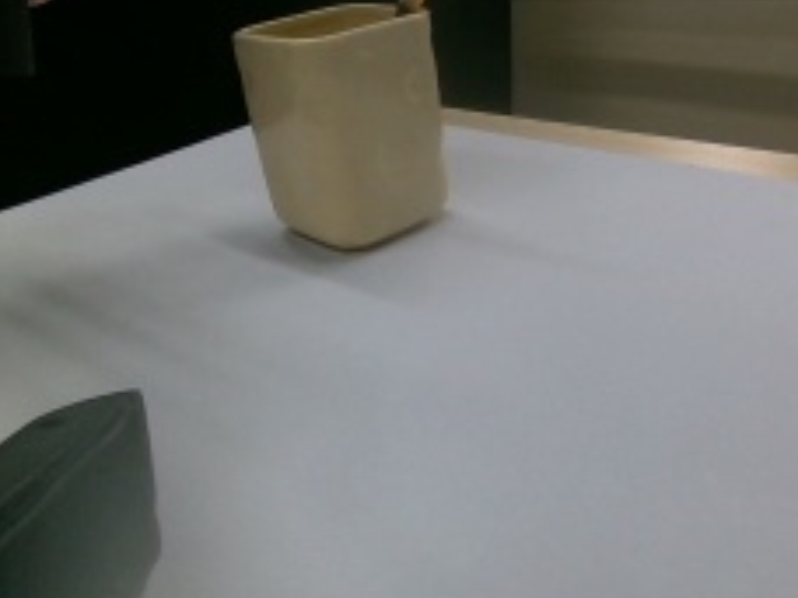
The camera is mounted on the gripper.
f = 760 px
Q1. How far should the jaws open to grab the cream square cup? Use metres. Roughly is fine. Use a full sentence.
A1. The estimated width of the cream square cup is 0.10 metres.

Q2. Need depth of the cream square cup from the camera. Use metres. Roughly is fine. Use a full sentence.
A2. The range from the camera to the cream square cup is 0.35 metres.

